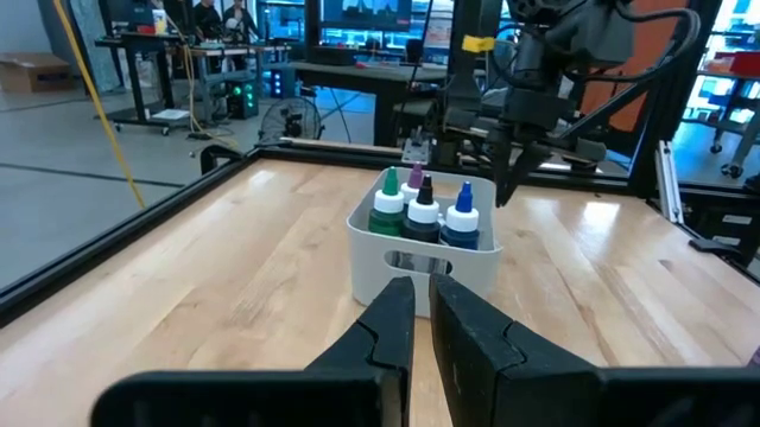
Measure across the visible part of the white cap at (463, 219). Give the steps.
True span ~ 2.6 cm
Edge pixels: (447, 217), (477, 222)
Apparent span = sqrt((477 - 447)**2 + (222 - 217)**2) = 30 px
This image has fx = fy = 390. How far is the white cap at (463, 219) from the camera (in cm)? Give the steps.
Distance = focal length * true span / apparent span = 390 * 2.6 / 30 = 33.8 cm
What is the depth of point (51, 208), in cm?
232.5
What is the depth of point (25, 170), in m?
2.871
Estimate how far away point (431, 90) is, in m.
1.025
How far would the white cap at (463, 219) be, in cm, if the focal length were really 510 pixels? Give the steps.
Distance = focal length * true span / apparent span = 510 * 2.6 / 30 = 44.2 cm
